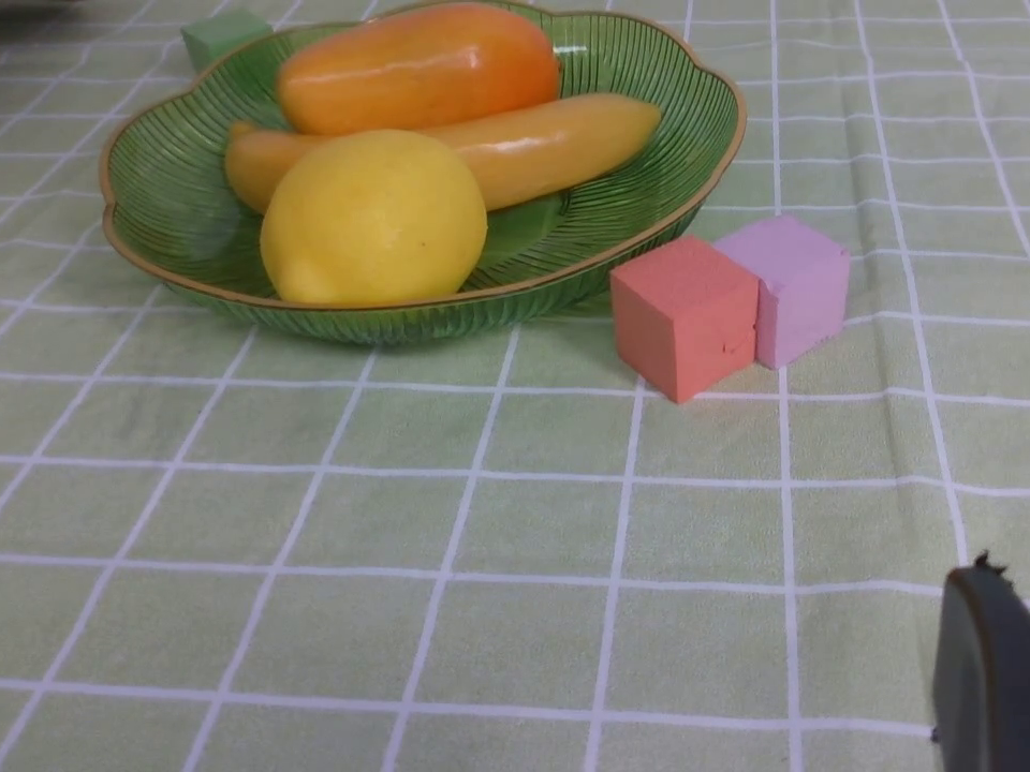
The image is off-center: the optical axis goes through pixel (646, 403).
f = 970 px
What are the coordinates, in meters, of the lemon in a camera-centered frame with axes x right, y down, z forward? (-0.083, -0.056, 0.298)
